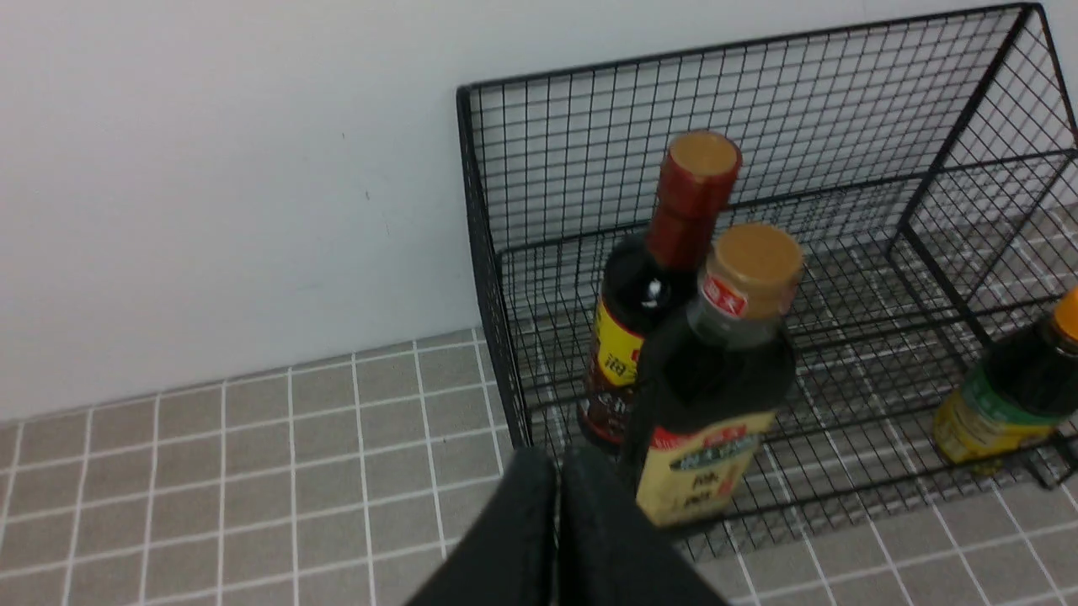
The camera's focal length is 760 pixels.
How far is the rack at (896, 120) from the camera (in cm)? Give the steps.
True size ≈ 32.2 cm
Edges: (751, 41), (827, 529)
Apparent size = √((827 − 751)² + (529 − 41)²) = 494 px
Distance = focal length × true size ÷ apparent size = 760 × 32.2 ÷ 494 = 49.5 cm
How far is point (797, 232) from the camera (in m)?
0.626
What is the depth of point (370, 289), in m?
0.552
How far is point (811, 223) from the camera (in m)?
0.619
